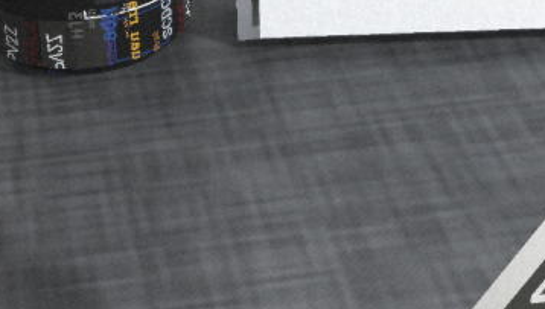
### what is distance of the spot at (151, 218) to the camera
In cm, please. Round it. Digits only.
50

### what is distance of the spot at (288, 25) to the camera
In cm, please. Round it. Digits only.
58

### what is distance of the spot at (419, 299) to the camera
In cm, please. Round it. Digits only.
47

